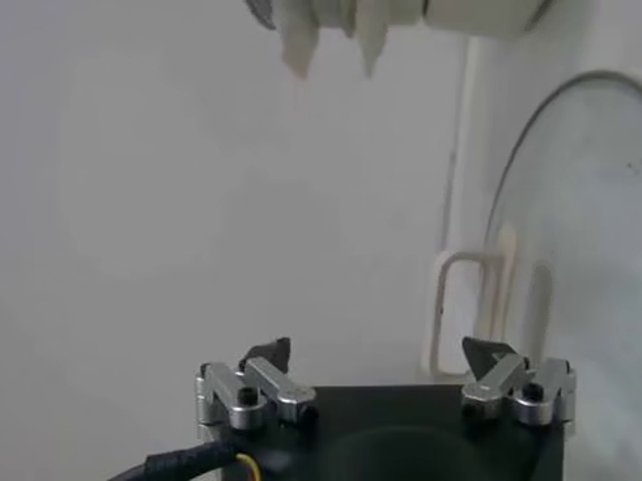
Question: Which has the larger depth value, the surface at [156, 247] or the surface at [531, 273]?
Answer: That would be the surface at [156, 247].

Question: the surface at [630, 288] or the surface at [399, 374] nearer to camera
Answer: That's the surface at [630, 288].

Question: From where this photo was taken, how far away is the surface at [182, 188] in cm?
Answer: Roughly 69.4 centimeters from the viewpoint.

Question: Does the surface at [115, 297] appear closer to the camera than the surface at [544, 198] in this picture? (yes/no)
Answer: No

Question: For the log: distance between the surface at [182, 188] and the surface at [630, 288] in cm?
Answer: Best guess: 63.4 centimeters.

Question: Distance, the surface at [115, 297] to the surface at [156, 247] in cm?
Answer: 11.1 centimeters or so.

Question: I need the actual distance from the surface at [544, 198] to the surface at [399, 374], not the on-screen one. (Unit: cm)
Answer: I get 46.4 centimeters.

